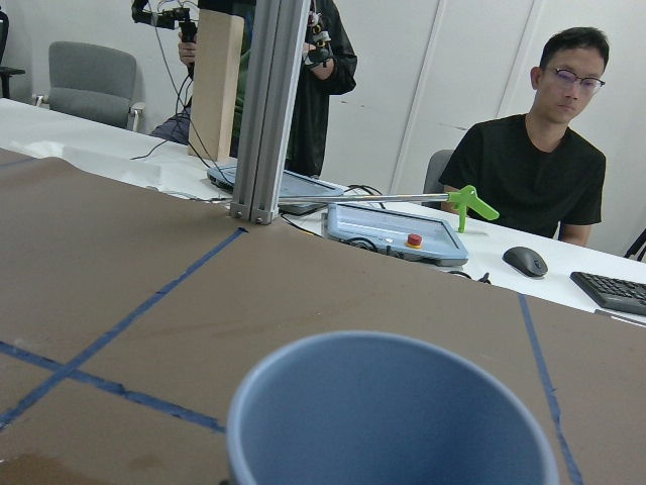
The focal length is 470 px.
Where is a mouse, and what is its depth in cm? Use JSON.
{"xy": [526, 260], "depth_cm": 102.7}
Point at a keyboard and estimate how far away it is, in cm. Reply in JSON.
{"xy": [613, 293], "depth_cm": 96.1}
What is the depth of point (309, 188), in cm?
118.1
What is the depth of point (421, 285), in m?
0.617
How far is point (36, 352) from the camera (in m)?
0.366
